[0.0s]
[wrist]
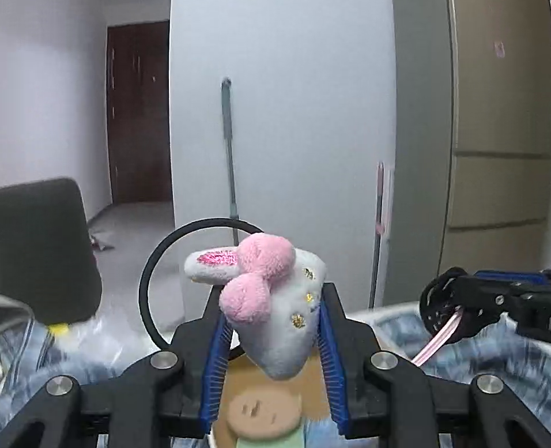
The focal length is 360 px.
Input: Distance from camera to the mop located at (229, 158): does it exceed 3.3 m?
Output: no
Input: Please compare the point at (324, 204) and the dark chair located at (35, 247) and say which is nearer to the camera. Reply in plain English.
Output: When the point at (324, 204) and the dark chair located at (35, 247) are compared by distance to the camera, the closer is the dark chair located at (35, 247).
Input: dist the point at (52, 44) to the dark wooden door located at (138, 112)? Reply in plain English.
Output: The distance separating the point at (52, 44) and the dark wooden door located at (138, 112) is roughly 1.52 m.
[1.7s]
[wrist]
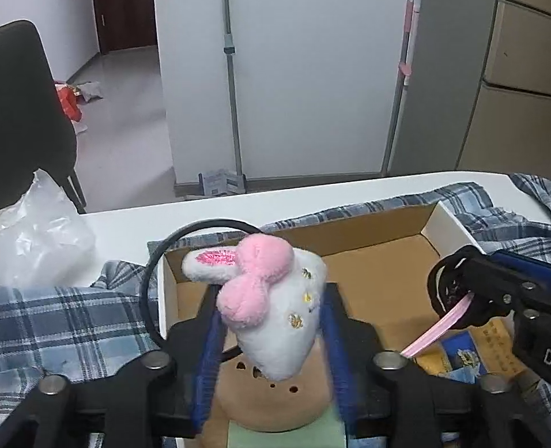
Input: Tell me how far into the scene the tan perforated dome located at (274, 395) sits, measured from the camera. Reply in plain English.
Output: In this image, the depth of the tan perforated dome located at (274, 395) is roughly 0.19 m.
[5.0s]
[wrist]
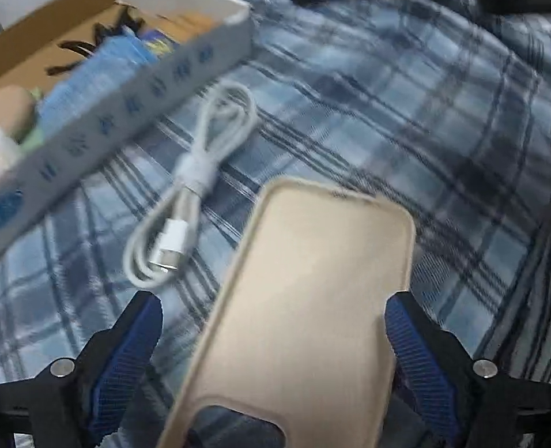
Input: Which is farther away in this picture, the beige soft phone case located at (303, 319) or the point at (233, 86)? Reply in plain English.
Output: Comparing how far the beige soft phone case located at (303, 319) and the point at (233, 86) are from the camera, the farther is the point at (233, 86).
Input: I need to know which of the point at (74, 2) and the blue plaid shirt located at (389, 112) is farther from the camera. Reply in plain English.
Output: Of the point at (74, 2) and the blue plaid shirt located at (389, 112), the more remote from the camera is the point at (74, 2).
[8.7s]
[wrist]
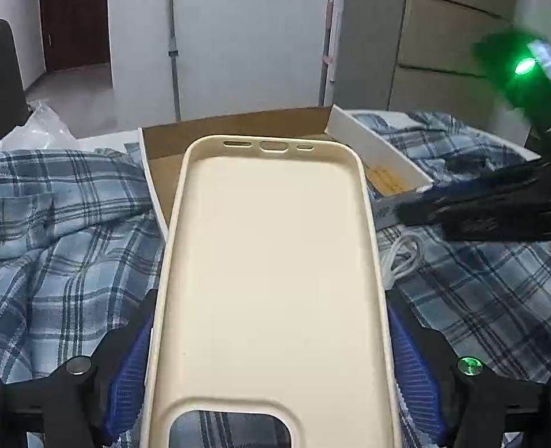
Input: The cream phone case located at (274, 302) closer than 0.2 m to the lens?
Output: yes
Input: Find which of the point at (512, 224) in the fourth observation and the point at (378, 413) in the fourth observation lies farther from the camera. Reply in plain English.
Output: From the camera's viewpoint, the farther of the point at (512, 224) in the fourth observation and the point at (378, 413) in the fourth observation is the point at (512, 224) in the fourth observation.
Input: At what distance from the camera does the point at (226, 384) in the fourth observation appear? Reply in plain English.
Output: Along the camera's viewing axis, the point at (226, 384) in the fourth observation is 0.09 m out.
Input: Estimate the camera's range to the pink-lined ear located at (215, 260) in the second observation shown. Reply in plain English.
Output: The pink-lined ear located at (215, 260) in the second observation shown lies at roughly 0.13 m from the camera.
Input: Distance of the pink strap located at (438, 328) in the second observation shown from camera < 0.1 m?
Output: no
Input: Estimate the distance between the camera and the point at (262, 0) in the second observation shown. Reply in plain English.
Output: The camera sees the point at (262, 0) in the second observation shown at a depth of 1.02 m.
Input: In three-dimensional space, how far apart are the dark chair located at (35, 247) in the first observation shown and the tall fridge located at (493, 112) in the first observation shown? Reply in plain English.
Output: The segment joining the dark chair located at (35, 247) in the first observation shown and the tall fridge located at (493, 112) in the first observation shown has a length of 1.49 m.
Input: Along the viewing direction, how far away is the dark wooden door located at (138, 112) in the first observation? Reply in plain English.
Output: The camera is separated from the dark wooden door located at (138, 112) in the first observation by 3.71 m.
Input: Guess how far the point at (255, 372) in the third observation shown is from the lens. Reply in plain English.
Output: The distance between the lens and the point at (255, 372) in the third observation shown is 0.13 m.
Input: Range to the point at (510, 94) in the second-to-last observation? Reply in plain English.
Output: Looking through the camera, the point at (510, 94) in the second-to-last observation is about 0.21 m away.
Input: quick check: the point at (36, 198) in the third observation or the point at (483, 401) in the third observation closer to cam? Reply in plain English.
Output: Looking at the point at (36, 198) in the third observation and the point at (483, 401) in the third observation, what sits nearer the lens is the point at (483, 401) in the third observation.
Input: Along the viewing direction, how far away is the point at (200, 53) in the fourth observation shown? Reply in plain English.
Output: Seen from the camera, the point at (200, 53) in the fourth observation shown lies at a depth of 1.26 m.
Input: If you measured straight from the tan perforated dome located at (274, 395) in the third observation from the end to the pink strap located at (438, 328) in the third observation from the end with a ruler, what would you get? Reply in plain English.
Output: The vector from the tan perforated dome located at (274, 395) in the third observation from the end to the pink strap located at (438, 328) in the third observation from the end has a length of 0.10 m.
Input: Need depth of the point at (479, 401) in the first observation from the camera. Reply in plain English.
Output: The distance between the lens and the point at (479, 401) in the first observation is 0.06 m.
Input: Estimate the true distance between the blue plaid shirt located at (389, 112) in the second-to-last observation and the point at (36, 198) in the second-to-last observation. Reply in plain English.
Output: As the crow flies, the blue plaid shirt located at (389, 112) in the second-to-last observation to the point at (36, 198) in the second-to-last observation is 0.21 m.
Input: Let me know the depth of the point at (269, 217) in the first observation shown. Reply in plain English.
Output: The point at (269, 217) in the first observation shown lies at roughly 1.50 m from the camera.
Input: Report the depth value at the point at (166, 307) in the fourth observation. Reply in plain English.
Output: From where the picture was taken, the point at (166, 307) in the fourth observation is about 0.10 m away.
